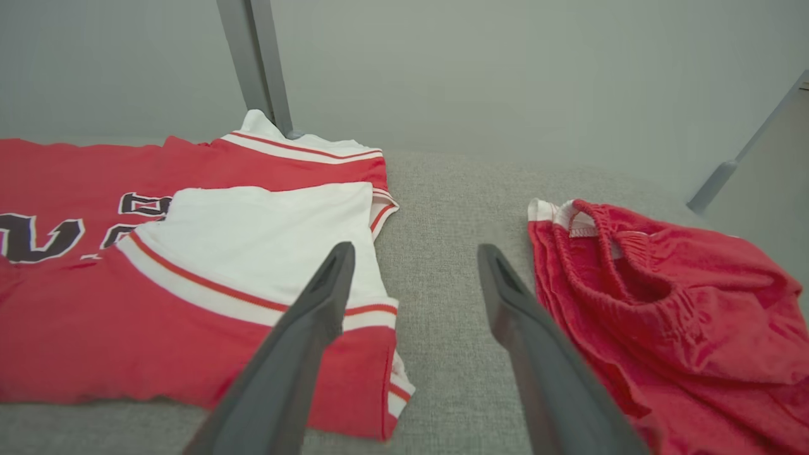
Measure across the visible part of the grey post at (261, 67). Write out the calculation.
Actual size ≈ 7.9 cm
Opposite edges: (235, 73), (280, 63)
Size in pixels = √((280 − 235)² + (73 − 63)²) = 46 px
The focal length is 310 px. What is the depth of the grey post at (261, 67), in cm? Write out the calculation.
Depth = focal length × actual size / size in pixels = 310 × 7.9 / 46 = 53.2 cm
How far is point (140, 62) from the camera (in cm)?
48.7
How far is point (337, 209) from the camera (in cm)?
21.5
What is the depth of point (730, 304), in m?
0.156
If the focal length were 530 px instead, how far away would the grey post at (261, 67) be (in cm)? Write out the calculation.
Depth = focal length × actual size / size in pixels = 530 × 7.9 / 46 = 91.0 cm
